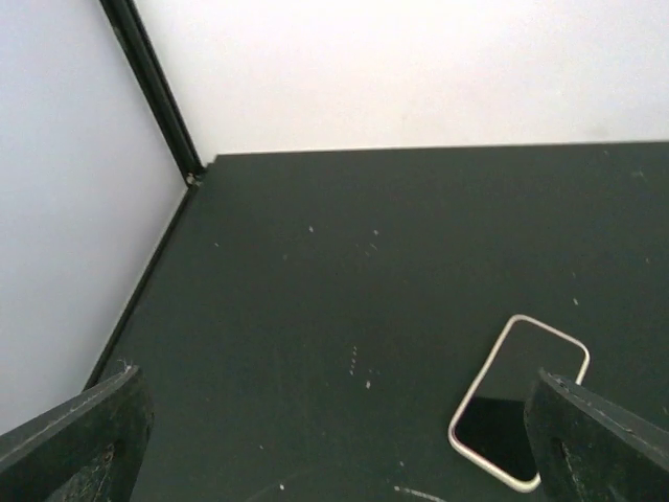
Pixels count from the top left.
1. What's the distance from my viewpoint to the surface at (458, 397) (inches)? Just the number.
14.7
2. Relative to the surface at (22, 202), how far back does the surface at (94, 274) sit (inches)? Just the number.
3.6
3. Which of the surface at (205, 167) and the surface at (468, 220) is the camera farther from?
surface at (205, 167)
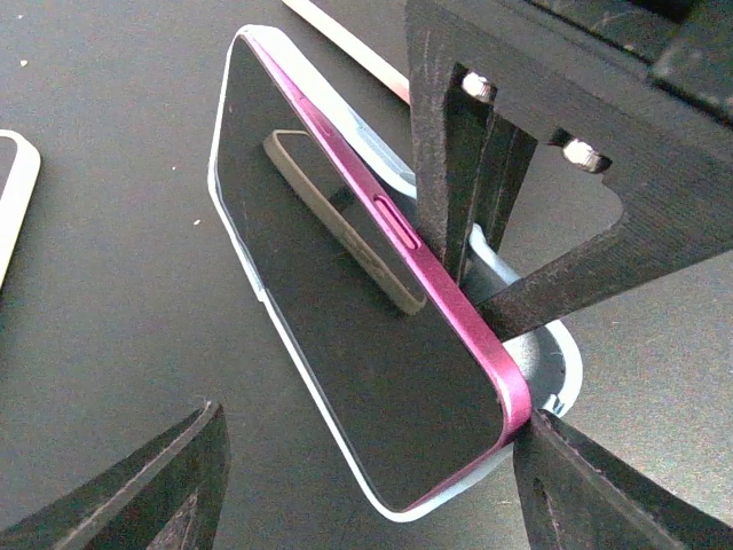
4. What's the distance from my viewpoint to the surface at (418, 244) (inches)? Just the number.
3.8
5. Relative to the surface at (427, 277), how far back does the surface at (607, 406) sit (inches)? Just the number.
2.2
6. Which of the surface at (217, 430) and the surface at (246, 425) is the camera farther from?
surface at (246, 425)
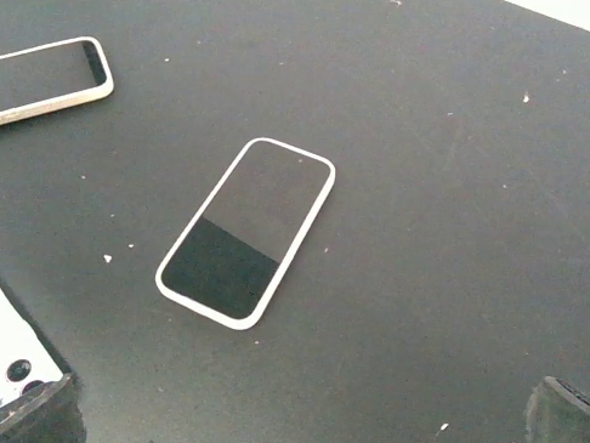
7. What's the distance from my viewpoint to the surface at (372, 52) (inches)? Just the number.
18.3
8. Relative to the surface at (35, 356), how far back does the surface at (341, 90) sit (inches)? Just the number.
5.7
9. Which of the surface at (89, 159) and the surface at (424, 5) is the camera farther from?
surface at (424, 5)
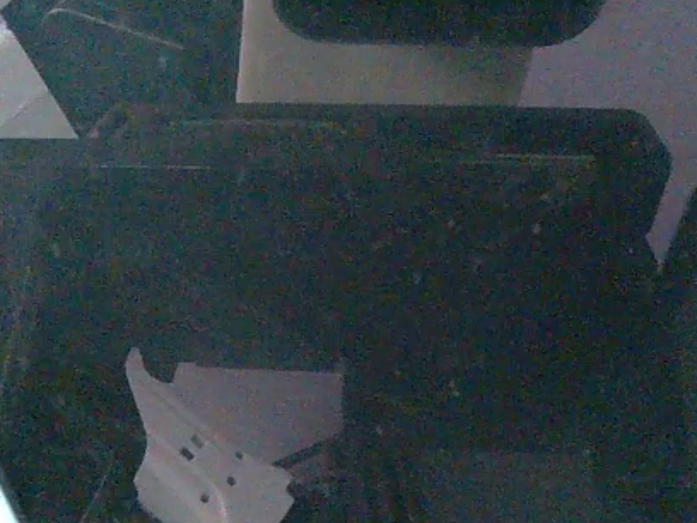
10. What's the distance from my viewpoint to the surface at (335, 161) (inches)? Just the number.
2.6
